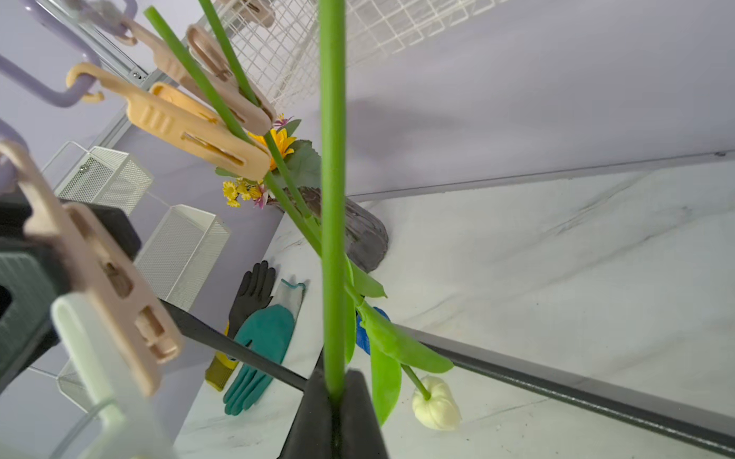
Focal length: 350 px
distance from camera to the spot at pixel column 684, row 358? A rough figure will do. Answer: Approximately 33cm.
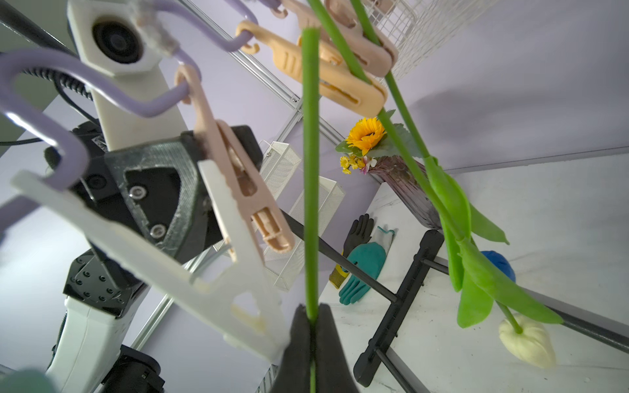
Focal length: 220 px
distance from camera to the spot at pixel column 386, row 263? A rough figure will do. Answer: Approximately 56cm.
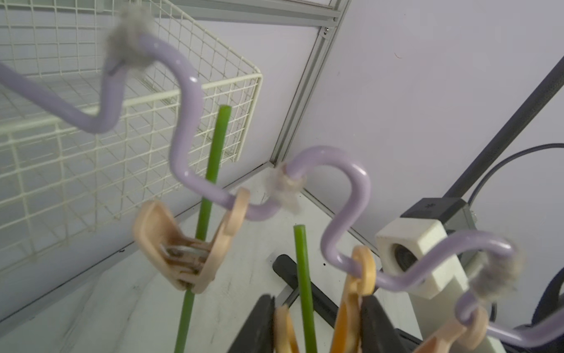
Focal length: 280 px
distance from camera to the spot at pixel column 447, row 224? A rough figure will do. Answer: Approximately 13cm.
